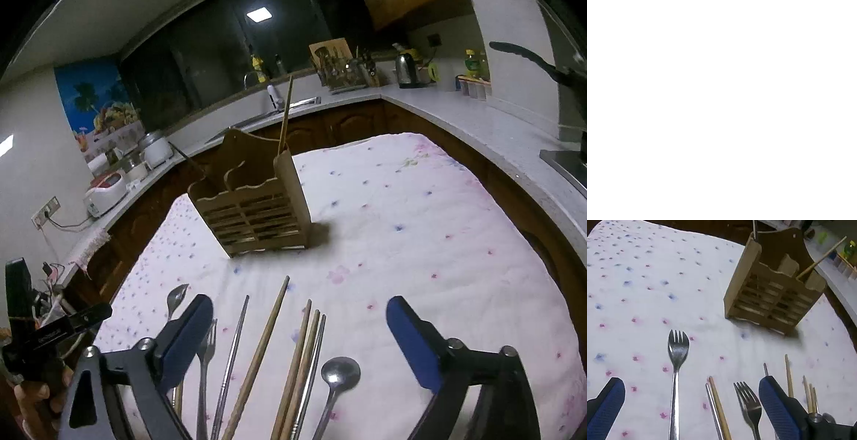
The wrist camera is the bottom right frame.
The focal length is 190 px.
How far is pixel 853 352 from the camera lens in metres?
0.494

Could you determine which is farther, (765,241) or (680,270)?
(680,270)

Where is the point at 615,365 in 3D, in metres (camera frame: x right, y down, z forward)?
(-0.130, 0.045, 0.209)

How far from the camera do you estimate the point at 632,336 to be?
24.7 cm

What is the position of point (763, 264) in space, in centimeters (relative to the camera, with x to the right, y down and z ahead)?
(6.4, -9.6, 27.2)

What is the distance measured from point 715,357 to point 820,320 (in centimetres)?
39.2

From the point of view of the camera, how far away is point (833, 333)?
1.666ft

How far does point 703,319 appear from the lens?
326 millimetres

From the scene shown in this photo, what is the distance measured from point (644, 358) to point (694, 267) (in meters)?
0.269

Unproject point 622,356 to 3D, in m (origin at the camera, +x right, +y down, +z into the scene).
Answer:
(-0.126, 0.035, 0.221)

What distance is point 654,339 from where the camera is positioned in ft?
0.852

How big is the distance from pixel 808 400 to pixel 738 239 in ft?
4.332

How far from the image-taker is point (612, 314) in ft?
0.839

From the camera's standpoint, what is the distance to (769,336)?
0.366m

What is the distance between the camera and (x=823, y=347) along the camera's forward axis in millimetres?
430

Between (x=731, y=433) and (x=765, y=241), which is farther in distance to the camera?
(x=765, y=241)

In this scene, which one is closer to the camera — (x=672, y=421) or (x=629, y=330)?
(x=672, y=421)

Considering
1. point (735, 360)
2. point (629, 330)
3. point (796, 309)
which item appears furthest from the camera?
point (796, 309)

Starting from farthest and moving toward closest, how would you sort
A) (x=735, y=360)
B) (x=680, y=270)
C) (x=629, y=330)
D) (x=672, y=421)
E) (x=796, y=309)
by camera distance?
1. (x=680, y=270)
2. (x=796, y=309)
3. (x=735, y=360)
4. (x=629, y=330)
5. (x=672, y=421)

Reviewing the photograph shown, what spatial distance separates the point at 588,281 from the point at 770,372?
354mm

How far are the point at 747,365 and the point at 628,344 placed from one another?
0.592 feet

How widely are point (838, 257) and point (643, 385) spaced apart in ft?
4.666

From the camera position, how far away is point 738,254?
0.562 metres
